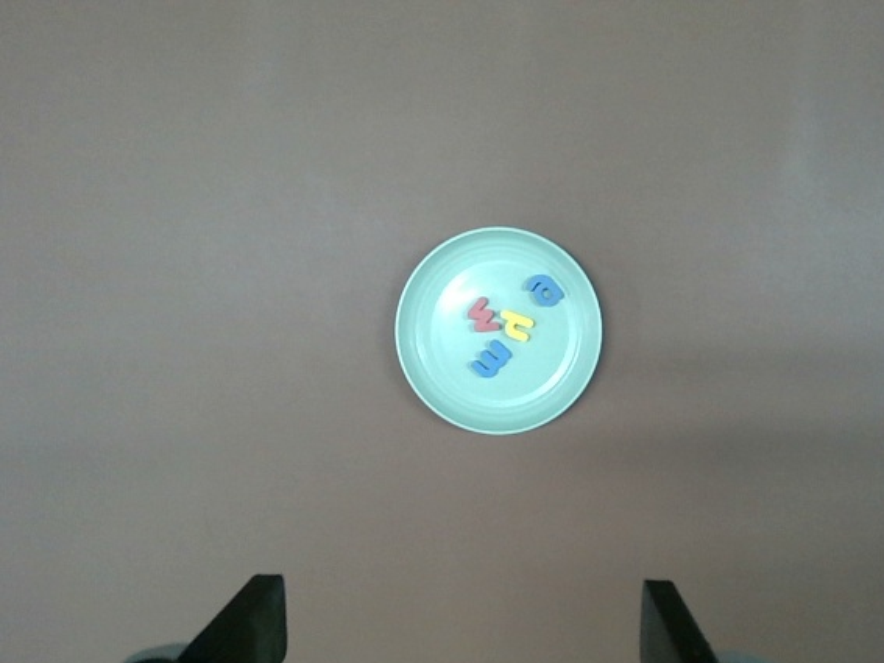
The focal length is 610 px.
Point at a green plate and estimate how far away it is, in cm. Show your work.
Position in the image: (538, 398)
Edge pixels: (498, 226), (498, 434)
Size in the image = 434 - 226 = 208 px
Physical size ≈ 20.1 cm
Distance from the camera = focal length · physical size / size in the image = 610 · 20.1 / 208 = 58.9 cm
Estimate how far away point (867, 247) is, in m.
0.592
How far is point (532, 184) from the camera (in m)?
0.589
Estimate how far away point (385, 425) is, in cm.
62.4
